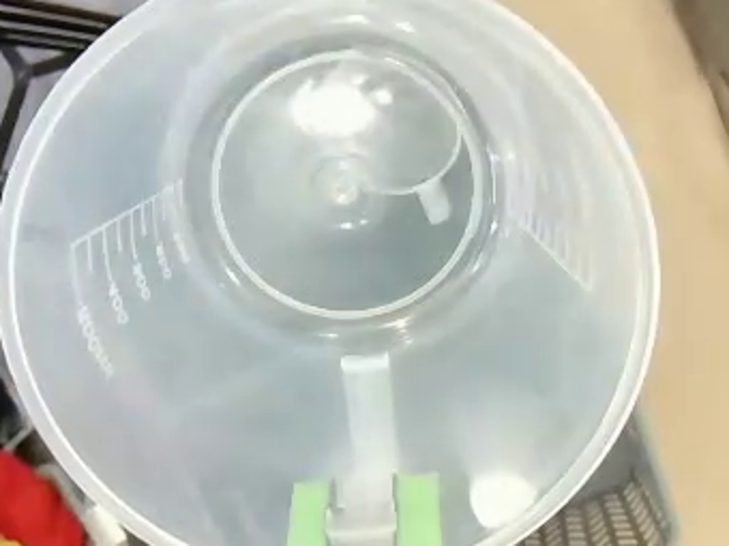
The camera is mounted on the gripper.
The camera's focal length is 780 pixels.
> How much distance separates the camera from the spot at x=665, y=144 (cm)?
Approximately 56.3 centimeters.
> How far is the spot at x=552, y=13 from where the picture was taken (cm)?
Approximately 56.4 centimeters.
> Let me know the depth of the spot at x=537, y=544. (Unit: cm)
Approximately 57.0 centimeters.
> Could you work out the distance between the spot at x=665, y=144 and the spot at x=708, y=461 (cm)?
Approximately 25.8 centimeters.
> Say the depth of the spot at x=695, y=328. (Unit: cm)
Approximately 57.7 centimeters.
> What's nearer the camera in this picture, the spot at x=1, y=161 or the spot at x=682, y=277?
The spot at x=682, y=277.
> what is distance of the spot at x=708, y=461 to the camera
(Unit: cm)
Approximately 58.8 centimeters.
